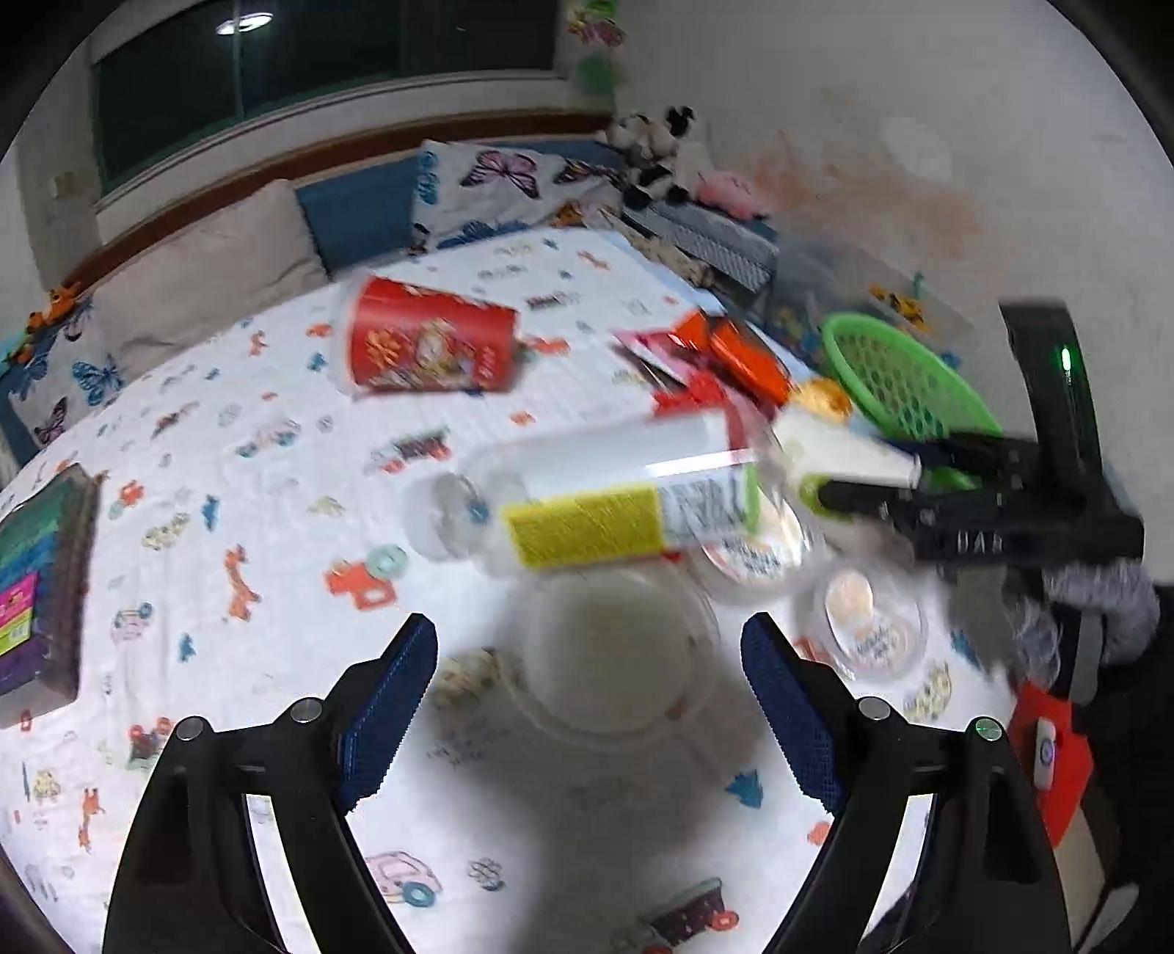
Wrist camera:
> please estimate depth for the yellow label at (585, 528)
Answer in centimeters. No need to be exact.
17 cm
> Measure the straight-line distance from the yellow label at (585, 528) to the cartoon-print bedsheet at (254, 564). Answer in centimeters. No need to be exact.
19 cm
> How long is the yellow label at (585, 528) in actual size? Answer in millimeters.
59 mm
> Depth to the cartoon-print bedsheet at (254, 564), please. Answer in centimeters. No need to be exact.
20 cm
